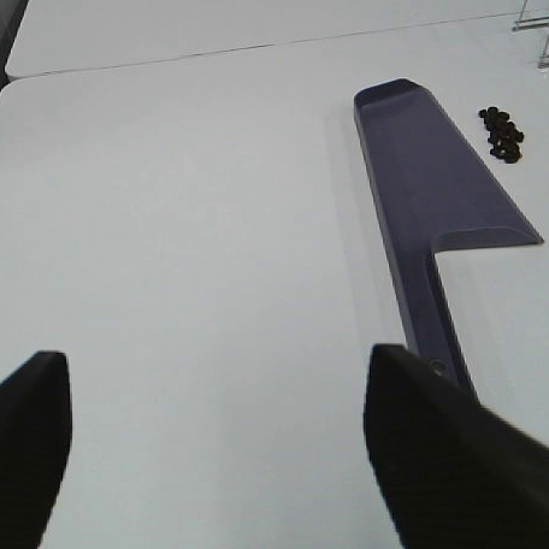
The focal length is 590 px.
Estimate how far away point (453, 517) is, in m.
0.08
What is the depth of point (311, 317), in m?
0.43
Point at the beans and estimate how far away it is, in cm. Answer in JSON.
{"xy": [502, 134], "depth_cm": 54.7}
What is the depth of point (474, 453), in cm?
7.9
